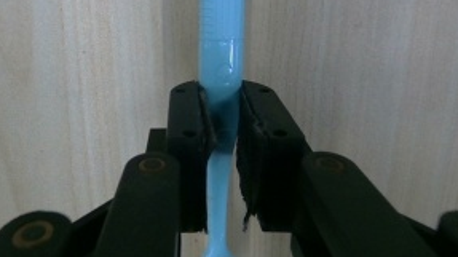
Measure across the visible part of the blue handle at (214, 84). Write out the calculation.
True size ≈ 1.1 cm
Edges: (199, 84), (239, 84)
Size in the image = 239 − 199 = 40 px
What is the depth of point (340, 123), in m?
0.127
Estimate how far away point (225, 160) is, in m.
0.100
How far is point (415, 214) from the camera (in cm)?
13.9
